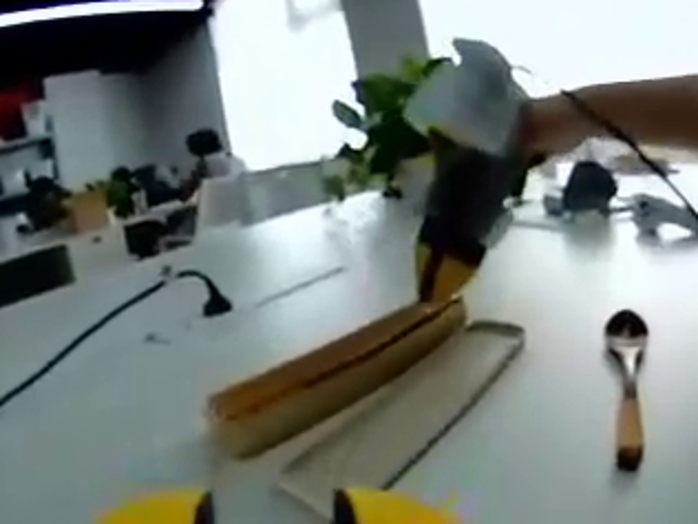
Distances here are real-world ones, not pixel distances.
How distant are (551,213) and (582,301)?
46.1cm

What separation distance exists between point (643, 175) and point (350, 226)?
1054 mm

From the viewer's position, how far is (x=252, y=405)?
29.7 cm

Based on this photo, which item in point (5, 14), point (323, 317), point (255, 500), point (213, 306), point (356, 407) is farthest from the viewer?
point (5, 14)

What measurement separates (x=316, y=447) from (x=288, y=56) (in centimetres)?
370.1

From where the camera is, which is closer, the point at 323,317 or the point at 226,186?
the point at 323,317

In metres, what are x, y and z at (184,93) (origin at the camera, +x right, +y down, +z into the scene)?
(-1.722, -1.846, 4.540)

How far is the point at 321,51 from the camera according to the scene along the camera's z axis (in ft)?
10.612

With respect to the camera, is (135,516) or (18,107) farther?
(18,107)

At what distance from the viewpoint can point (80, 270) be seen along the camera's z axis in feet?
7.878

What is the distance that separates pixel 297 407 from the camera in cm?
27.5

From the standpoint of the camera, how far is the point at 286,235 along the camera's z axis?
3.380ft

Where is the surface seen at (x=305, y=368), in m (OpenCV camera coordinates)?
(-0.031, 0.078, 0.332)

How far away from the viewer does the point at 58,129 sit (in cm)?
410.3

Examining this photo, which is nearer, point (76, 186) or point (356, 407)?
point (356, 407)

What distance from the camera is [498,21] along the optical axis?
2.285 m

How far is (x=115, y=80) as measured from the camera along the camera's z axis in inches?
181.17

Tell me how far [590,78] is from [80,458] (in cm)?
257.0

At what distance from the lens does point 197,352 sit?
1.405 feet

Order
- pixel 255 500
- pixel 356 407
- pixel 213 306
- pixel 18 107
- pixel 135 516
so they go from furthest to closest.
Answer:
pixel 18 107
pixel 213 306
pixel 356 407
pixel 255 500
pixel 135 516

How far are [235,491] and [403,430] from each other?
0.105 metres

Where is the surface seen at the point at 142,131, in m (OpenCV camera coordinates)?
(-2.363, -1.564, 4.866)

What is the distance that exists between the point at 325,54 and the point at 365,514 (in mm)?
3522
